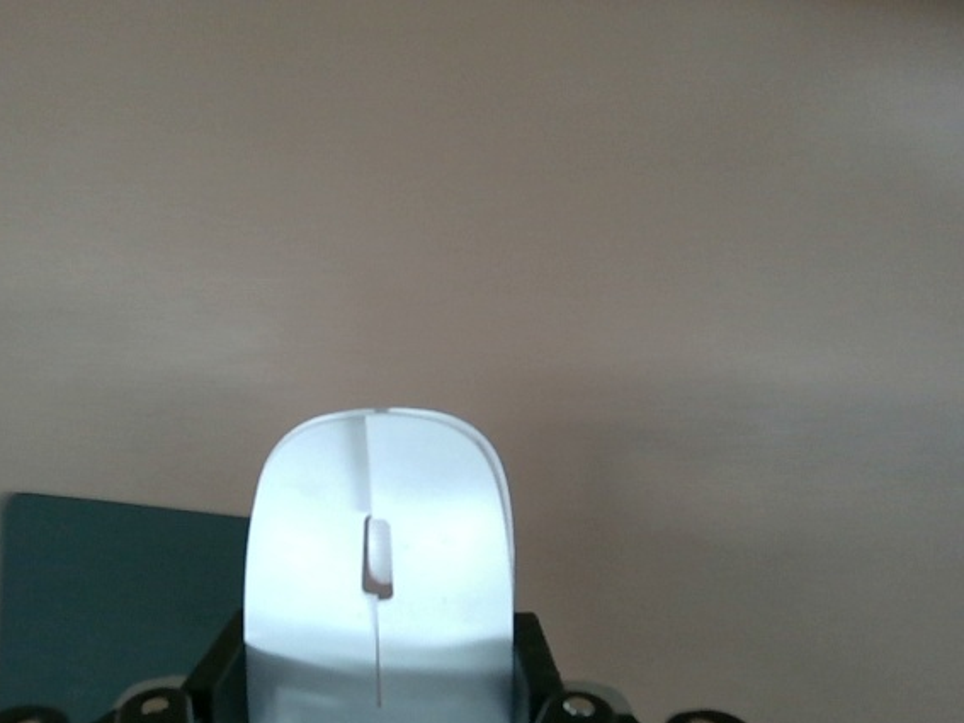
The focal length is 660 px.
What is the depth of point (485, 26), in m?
0.28
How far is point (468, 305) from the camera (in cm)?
29.1
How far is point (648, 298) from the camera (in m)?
0.29
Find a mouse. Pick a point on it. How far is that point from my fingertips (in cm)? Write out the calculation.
Where the fingertips would meet: pixel (384, 664), depth ≈ 16.4 cm
Mouse: pixel (379, 587), depth ≈ 13.6 cm
Forward = object depth - fingertip depth = 13.6 - 16.4 = -2.8 cm
Right of the fingertips ≈ 0.1 cm
Down from the fingertips ≈ -2.7 cm
Straight-line distance = √(forward² + right² + down²) = √((-2.8)² + 0.1² + (-2.7)²) = 3.9 cm
